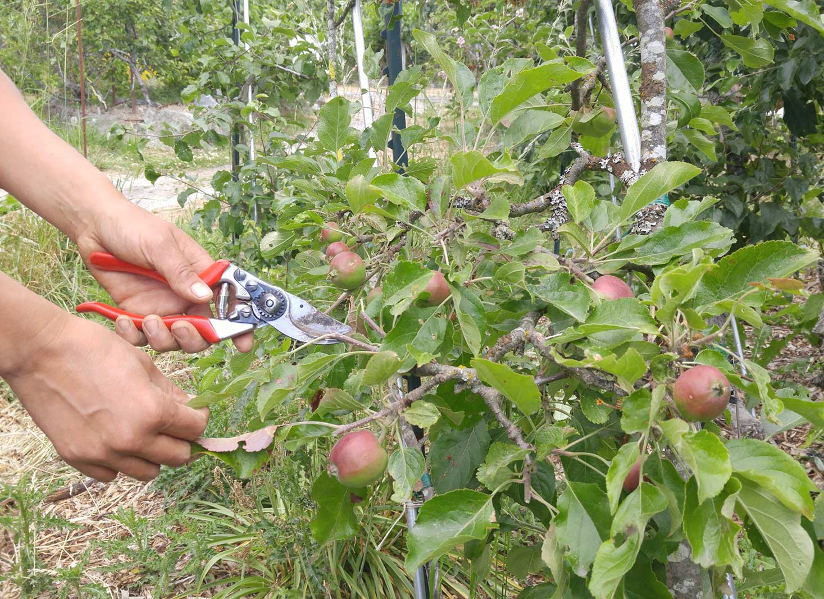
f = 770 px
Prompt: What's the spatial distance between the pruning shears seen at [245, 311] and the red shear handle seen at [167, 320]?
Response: 0.068 meters

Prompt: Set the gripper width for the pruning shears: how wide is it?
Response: 0.061 meters

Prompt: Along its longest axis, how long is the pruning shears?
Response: 0.229 meters

